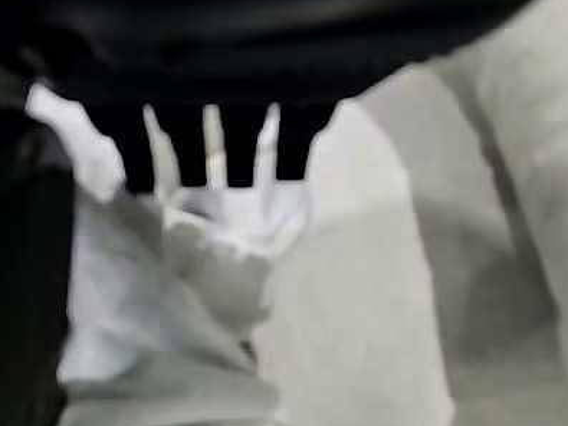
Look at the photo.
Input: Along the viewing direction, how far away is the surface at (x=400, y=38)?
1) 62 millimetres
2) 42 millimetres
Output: 1
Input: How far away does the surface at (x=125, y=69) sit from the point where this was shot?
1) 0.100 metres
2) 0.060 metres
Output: 2
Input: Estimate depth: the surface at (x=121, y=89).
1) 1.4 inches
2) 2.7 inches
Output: 2
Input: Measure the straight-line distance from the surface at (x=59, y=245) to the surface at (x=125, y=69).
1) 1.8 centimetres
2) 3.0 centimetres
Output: 2
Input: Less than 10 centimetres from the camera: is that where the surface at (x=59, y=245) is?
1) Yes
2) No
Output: 1
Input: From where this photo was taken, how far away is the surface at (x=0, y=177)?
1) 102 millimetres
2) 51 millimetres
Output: 2
